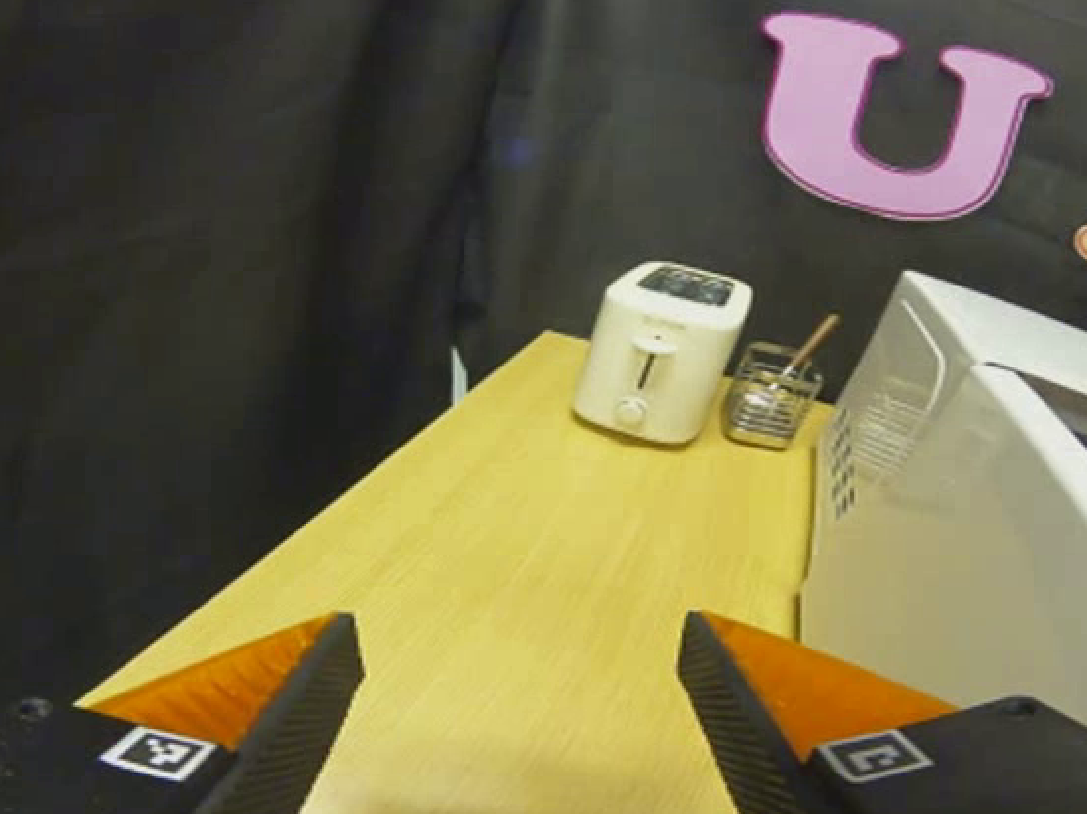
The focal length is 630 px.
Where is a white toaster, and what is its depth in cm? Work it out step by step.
Location: (672, 315)
Edges: (593, 328), (724, 371)
Size in pixels = √((724 − 593)² + (371 − 328)²) = 138 px
Actual size ≈ 11.8 cm
Depth = focal length × actual size / size in pixels = 630 × 11.8 / 138 = 53.9 cm
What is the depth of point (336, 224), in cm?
57.1
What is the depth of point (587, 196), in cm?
69.2
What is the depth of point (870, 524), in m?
0.332
